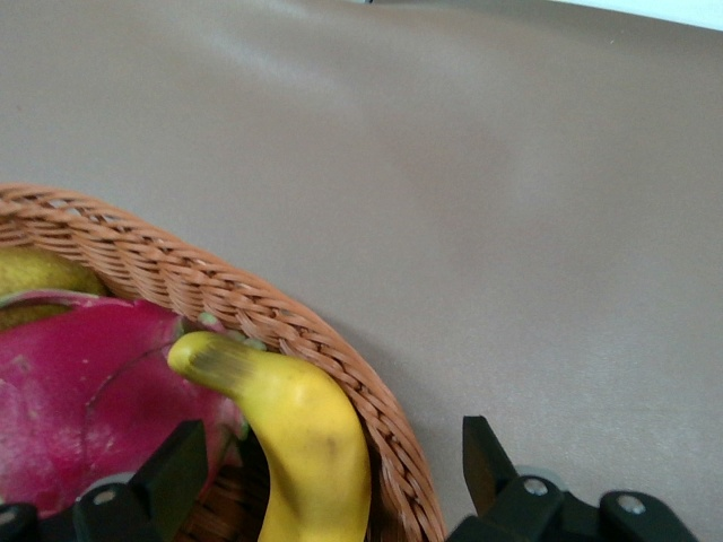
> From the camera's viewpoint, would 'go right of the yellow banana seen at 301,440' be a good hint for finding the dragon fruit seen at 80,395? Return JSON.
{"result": "no"}
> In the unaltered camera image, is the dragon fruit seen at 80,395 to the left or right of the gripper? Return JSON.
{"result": "left"}
